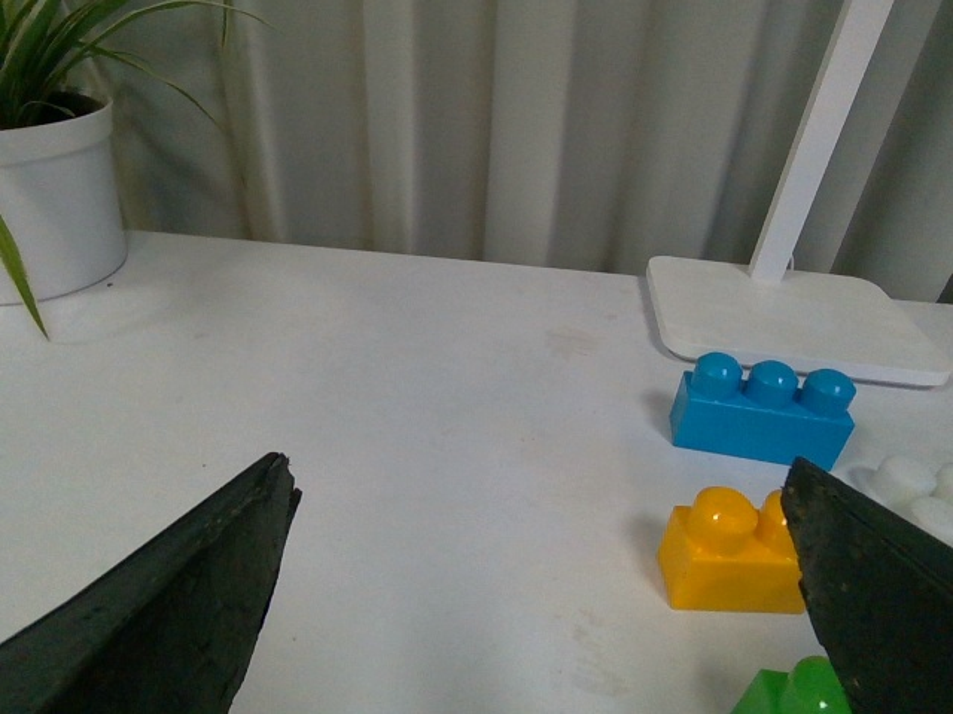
[request] What is the two-direction offset between the gripper axis and the yellow block?
a: left 101 millimeters / up 136 millimeters
b: right 101 millimeters / down 136 millimeters
c: left 101 millimeters / down 136 millimeters
d: right 101 millimeters / up 136 millimeters
[reply] b
[request] What's the along-axis gap between the gripper tips and the yellow block?
a: 64 millimeters
b: 38 millimeters
c: 181 millimeters
d: 108 millimeters
[reply] d
